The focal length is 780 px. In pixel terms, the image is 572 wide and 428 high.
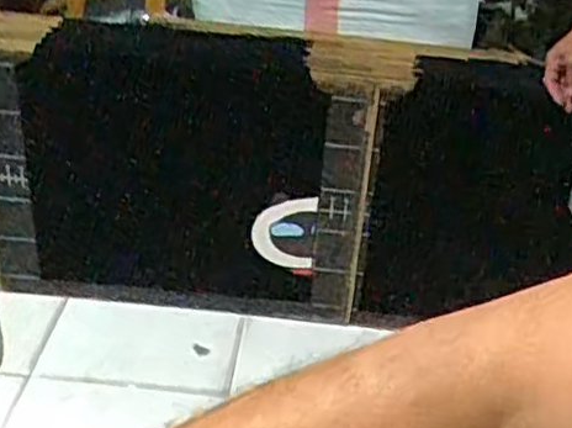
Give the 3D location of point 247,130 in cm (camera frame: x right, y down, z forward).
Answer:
(-7.6, -16.5, 154.3)

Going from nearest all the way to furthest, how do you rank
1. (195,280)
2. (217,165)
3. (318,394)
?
(318,394)
(217,165)
(195,280)

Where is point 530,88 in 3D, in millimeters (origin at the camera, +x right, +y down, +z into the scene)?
(482, -247, 1522)

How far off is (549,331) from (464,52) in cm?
140.5

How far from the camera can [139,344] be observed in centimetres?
166.0

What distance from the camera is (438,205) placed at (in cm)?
161.8

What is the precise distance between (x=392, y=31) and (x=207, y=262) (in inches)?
24.73

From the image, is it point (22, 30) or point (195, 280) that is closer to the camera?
point (22, 30)

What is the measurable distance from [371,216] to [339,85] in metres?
0.298

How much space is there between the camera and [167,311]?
1.732m

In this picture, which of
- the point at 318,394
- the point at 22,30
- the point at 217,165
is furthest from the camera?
the point at 217,165

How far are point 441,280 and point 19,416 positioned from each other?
0.889 meters

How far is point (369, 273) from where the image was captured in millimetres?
1679

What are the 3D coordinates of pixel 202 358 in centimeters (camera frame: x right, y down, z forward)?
(-17.1, 29.7, 164.1)

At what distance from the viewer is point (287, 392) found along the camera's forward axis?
274 millimetres

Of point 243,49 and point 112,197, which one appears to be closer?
point 243,49

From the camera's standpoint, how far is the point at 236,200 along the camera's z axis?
5.336 feet

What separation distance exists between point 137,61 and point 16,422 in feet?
2.396

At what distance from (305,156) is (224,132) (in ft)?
0.540

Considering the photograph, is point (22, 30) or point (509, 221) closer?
point (22, 30)

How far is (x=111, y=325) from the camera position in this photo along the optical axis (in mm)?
1711

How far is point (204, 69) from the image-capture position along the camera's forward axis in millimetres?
1483

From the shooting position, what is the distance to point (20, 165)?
1607 millimetres
